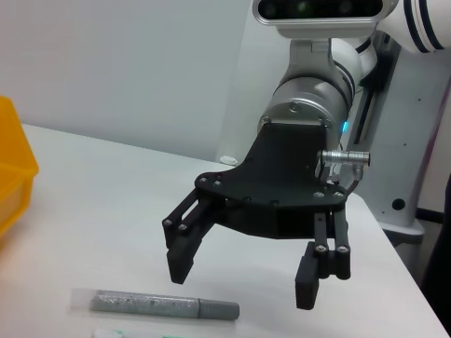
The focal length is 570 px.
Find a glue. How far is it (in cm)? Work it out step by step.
Pixel: (163, 306)
Opposite edges: (70, 298), (239, 312)
Size in pixels = sqrt((239 - 70)^2 + (312 - 298)^2) = 170 px
True size ≈ 13.1 cm
Distance = focal length * true size / size in pixels = 570 * 13.1 / 170 = 43.9 cm
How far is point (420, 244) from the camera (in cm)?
205.0
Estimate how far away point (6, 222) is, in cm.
46.9
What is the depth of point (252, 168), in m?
0.371
